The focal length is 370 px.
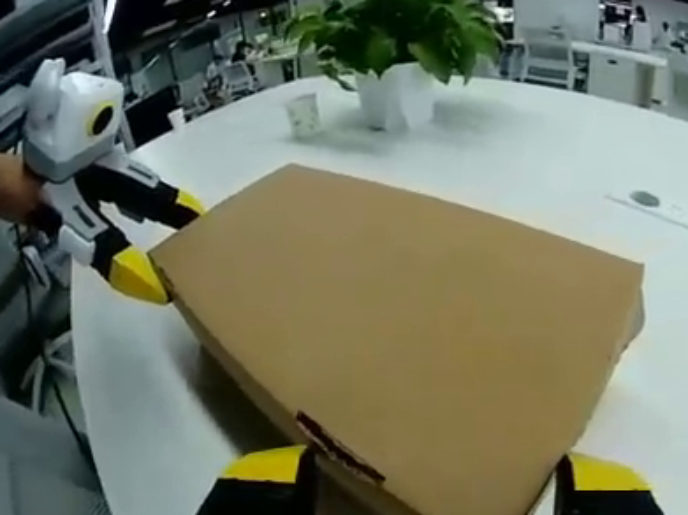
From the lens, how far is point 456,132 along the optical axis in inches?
23.77

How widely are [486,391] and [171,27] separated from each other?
731.3 centimetres

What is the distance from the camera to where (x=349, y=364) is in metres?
0.129

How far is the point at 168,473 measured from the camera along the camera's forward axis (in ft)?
0.685

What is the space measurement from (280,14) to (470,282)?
714.2 cm

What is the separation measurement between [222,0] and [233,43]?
2.929 feet

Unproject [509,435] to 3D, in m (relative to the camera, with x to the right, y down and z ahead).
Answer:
(0.046, 0.052, 0.090)

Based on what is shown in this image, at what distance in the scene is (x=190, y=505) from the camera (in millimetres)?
187

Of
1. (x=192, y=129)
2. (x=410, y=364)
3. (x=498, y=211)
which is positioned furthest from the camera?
(x=192, y=129)

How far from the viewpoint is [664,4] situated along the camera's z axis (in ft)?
10.245

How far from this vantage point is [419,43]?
1.701 feet

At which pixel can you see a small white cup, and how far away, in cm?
(305,111), 71.1 cm

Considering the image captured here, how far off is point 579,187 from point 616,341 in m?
0.359

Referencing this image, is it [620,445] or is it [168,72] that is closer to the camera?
[620,445]

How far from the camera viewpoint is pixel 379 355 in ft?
0.420

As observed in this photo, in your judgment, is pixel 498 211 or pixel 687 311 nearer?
pixel 687 311

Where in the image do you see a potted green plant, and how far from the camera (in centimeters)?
[398,32], 52.6 centimeters

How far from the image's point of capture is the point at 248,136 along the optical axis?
879 millimetres

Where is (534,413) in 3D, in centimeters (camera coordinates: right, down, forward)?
(5.5, 4.7, 9.3)
